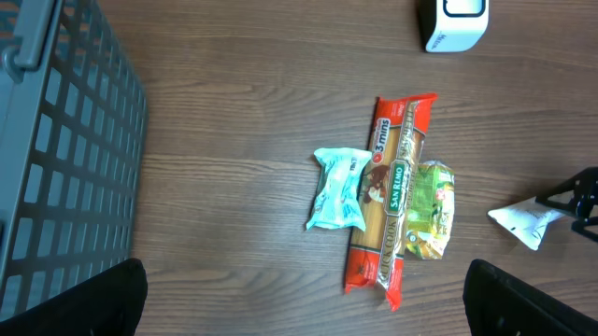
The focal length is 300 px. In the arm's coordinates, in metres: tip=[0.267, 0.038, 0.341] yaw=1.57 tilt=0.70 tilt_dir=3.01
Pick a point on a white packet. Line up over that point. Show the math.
White packet: pixel (337, 211)
Where the gripper would land: (274, 250)
Error right in the picture ≈ 0.086 m
Error up in the picture ≈ 0.054 m
Picture right, in the arm's axes = (cos(yaw), sin(yaw)) = (cos(1.57), sin(1.57)) = (0.001, 1.000)
Picture up, in the arm's axes = (-sin(yaw), cos(yaw)) = (-1.000, 0.001)
Move = error right · picture right + error up · picture up = 0.086 · (0.001, 1.000) + 0.054 · (-1.000, 0.001) = (-0.054, 0.086) m
Target = tip + move = (0.267, 0.038) + (-0.054, 0.086) = (0.213, 0.124) m
Distance to move = √((-0.054)² + 0.086²) = 0.102 m
Lined up before the move (within 0.02 m)? 0.102 ≥ 0.02, so no
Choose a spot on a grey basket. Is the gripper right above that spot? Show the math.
Grey basket: pixel (73, 112)
Where the gripper would land: (274, 250)
Error right in the picture ≈ -0.178 m
Error up in the picture ≈ 0.116 m
Picture right, in the arm's axes = (cos(yaw), sin(yaw)) = (cos(1.57), sin(1.57)) = (0.001, 1.000)
Picture up, in the arm's axes = (-sin(yaw), cos(yaw)) = (-1.000, 0.001)
Move = error right · picture right + error up · picture up = -0.178 · (0.001, 1.000) + 0.116 · (-1.000, 0.001) = (-0.116, -0.178) m
Target = tip + move = (0.267, 0.038) + (-0.116, -0.178) = (0.151, -0.140) m
Distance to move = √((-0.116)² + (-0.178)²) = 0.212 m
Lined up (within 0.02 m)? 0.212 ≥ 0.02, so no
